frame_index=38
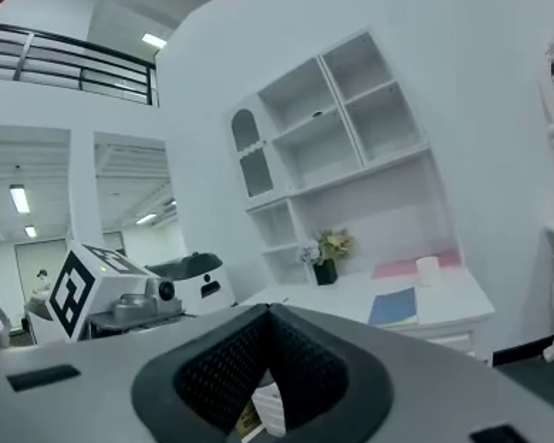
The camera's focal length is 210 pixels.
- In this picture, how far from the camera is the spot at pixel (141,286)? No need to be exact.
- 0.17 metres
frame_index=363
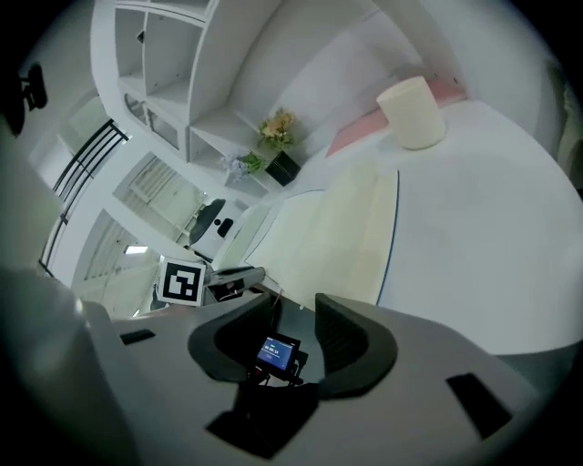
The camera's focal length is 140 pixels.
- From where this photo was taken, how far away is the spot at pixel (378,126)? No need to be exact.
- 0.26 metres
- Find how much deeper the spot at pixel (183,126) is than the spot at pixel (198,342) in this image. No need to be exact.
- 0.37 metres
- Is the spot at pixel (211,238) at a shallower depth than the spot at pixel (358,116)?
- no
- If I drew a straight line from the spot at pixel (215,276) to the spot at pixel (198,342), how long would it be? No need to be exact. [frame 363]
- 0.22 metres
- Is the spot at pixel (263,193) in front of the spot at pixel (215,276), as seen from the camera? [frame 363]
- no
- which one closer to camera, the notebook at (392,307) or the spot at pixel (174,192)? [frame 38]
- the notebook at (392,307)
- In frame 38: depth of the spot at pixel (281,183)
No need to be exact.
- 1.12 metres
